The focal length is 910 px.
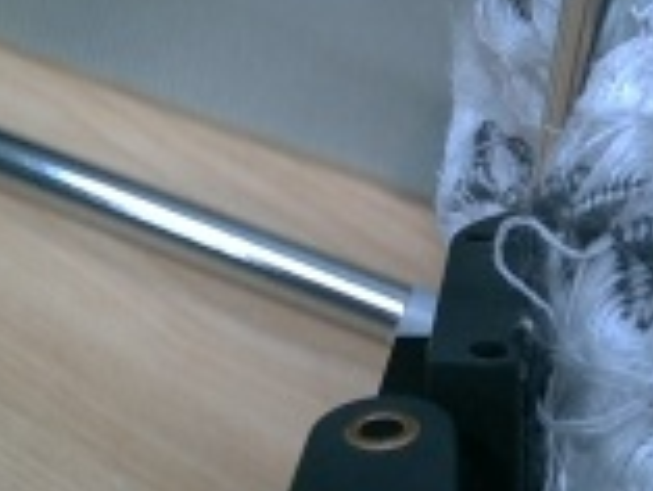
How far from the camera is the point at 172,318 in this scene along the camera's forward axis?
6.54 inches

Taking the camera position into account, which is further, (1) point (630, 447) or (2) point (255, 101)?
(2) point (255, 101)

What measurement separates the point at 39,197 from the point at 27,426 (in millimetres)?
47

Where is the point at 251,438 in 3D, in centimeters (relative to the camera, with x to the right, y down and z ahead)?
(-1.1, 3.1, 15.1)

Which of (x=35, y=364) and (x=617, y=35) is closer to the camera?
(x=617, y=35)

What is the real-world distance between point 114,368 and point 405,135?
7.1 centimetres

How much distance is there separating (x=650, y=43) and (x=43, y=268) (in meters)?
0.122

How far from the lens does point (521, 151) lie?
0.102 m

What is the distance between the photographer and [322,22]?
20.8 cm

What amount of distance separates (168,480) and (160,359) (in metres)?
0.022

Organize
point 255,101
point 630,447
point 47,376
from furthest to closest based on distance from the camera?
point 255,101 > point 47,376 > point 630,447

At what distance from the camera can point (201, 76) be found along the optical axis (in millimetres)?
200

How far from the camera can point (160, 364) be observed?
0.161 meters

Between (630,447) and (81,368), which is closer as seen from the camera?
(630,447)

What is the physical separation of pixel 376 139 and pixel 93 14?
0.070m

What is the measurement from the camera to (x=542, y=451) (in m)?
0.083

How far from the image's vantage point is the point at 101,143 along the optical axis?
0.190 m

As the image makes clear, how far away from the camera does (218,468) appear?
149mm

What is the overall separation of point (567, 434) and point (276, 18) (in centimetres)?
14.8

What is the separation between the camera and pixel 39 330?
0.545 feet

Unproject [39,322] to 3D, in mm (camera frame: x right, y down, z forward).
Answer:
(-47, 13, 167)

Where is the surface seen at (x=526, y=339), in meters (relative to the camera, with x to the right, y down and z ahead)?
(0.019, 0.009, 0.083)

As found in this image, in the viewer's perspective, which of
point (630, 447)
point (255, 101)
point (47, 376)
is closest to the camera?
point (630, 447)
